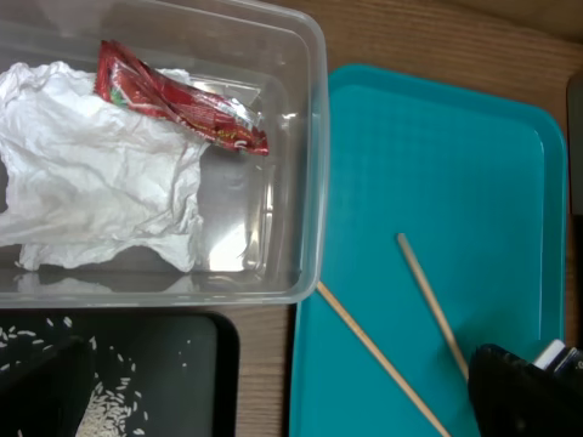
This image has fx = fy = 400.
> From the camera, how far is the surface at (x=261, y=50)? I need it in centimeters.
29.7
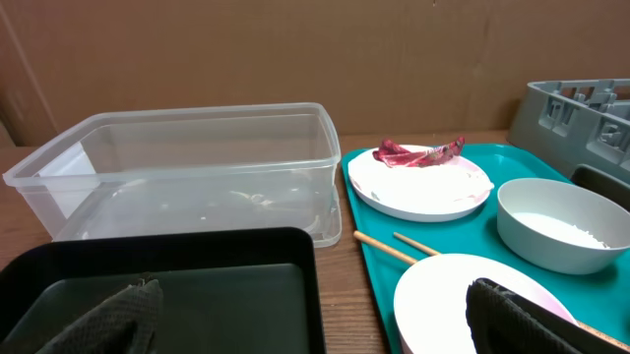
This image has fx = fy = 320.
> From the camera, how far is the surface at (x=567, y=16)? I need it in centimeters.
53.5
